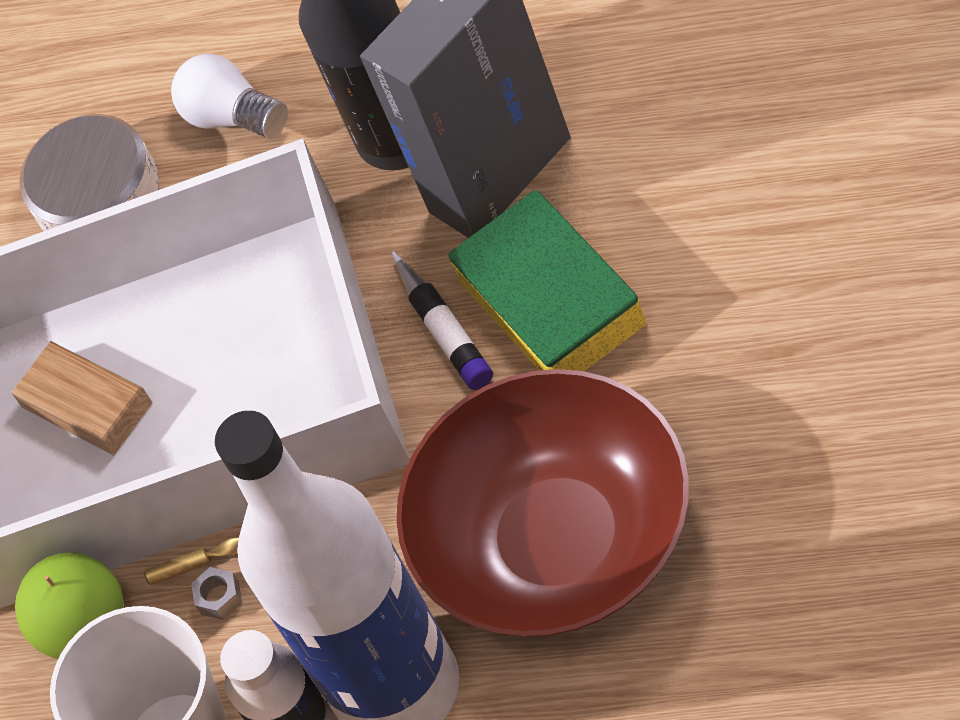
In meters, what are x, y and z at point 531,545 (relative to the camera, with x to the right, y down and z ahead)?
(0.030, 0.108, 1.733)

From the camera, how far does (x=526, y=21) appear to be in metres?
1.77

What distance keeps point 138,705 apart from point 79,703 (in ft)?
0.19

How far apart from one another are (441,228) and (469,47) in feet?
0.54

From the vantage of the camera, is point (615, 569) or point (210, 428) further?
point (210, 428)

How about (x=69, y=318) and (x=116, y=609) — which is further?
(x=69, y=318)

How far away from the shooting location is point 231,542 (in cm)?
177.4

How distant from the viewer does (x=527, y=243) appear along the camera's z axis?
180.2cm

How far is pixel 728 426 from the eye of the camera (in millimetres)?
1747

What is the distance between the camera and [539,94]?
1820mm

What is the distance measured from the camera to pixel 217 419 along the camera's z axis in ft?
5.99

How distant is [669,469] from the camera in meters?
1.71

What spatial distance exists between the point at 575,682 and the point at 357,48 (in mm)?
402

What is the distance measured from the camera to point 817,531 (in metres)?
1.70

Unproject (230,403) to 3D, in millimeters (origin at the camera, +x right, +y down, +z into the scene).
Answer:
(-153, 27, 1830)

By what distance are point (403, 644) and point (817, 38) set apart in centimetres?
50.8

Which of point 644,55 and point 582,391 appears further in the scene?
point 644,55

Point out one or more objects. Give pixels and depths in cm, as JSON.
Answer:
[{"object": "can", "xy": [85, 169], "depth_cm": 190.5}, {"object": "bowl", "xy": [542, 502], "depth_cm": 174.5}]
